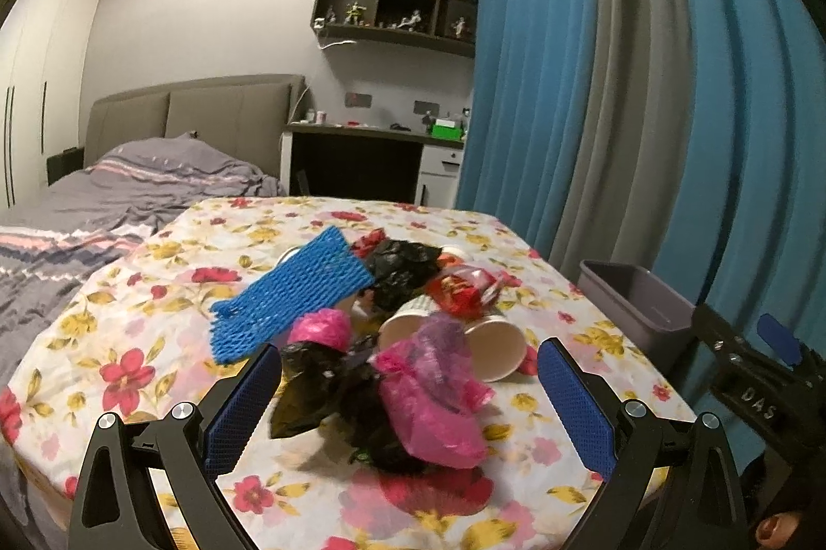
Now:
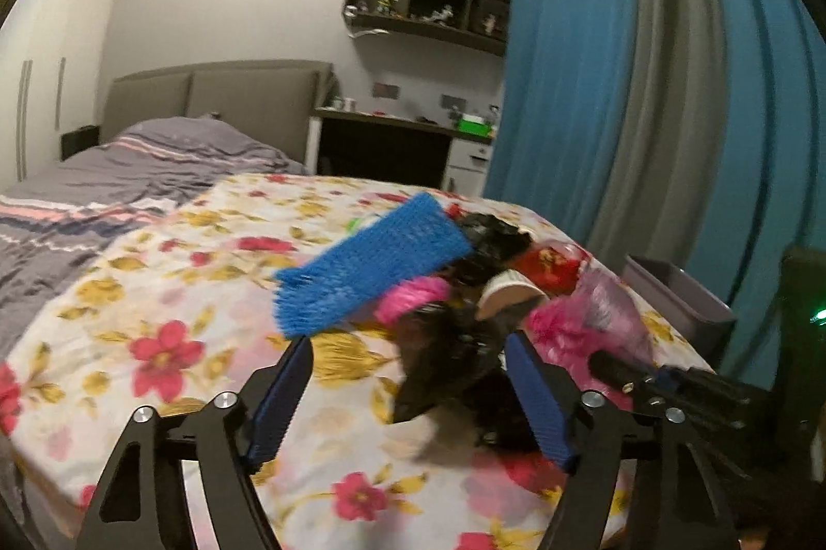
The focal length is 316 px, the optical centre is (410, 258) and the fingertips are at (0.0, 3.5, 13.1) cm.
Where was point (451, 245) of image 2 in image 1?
[354, 278]
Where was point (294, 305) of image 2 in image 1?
[225, 334]
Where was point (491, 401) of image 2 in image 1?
[364, 426]
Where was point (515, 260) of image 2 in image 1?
[428, 285]
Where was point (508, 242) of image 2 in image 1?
[419, 269]
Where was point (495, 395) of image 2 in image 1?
[368, 422]
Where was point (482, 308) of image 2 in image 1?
[381, 337]
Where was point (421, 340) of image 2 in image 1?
[288, 373]
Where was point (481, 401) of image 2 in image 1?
[356, 425]
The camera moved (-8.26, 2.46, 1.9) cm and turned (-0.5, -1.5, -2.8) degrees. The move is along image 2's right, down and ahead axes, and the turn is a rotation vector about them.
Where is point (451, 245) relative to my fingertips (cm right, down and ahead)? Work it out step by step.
Same point in image 1: (354, 278)
Lens distortion: small
Corrected for the turn = (354, 278) rotated by (0.5, 1.5, 2.8) degrees = (362, 273)
Shift in x = 362 − 451 = -89 px
Pixels from centre = 362 − 410 = -48 px
Depth = (focal length × move right − pixels from centre × move ahead) / shift = (316 × (-8.26) − (-48) × 1.9) / (-89) = (-2610.16 − (-91.2)) / (-89) = -2518.96 / (-89) = 28.3 cm
Right of the camera = (x − centre x) × depth / focal length = (451 − 410) × 28.3 / 316 = 3.7 cm
Down from the camera = (y − centre y) × depth / focal length = (245 − 258) × 28.3 / 316 = -1.2 cm
Offset = (right, down, depth) − fingertips = (3.7, -1.2, 28.3) − (0.0, 3.5, 13.1) = (3.7, -4.7, 15.2) cm
Would closing now pinch that exact spot? no
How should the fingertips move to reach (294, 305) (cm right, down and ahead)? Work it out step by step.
Same point in image 1: (225, 334)
Lens distortion: too large to triangulate
Depth ≈ 25.8 cm
Right of the camera ≈ -10.0 cm
Down from the camera ≈ 4.1 cm
Offset = (right, down, depth) − fingertips = (-10.0, 4.1, 25.8) − (0.0, 3.5, 13.1) = (-10.0, 0.6, 12.7) cm
Would closing now pinch that exact spot? no
